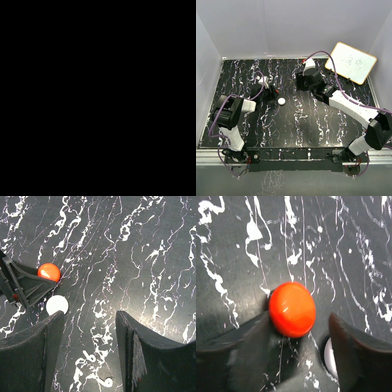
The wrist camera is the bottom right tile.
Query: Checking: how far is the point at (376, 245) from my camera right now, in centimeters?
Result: ~22.6 centimeters.
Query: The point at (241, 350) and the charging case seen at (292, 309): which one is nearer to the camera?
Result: The point at (241, 350).
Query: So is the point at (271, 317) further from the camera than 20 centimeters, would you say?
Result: No.
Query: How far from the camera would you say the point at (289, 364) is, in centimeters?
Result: ~15.3 centimeters.
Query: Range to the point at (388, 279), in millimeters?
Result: ~225 millimeters.
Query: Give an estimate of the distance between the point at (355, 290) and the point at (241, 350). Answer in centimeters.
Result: ~16.1 centimeters.
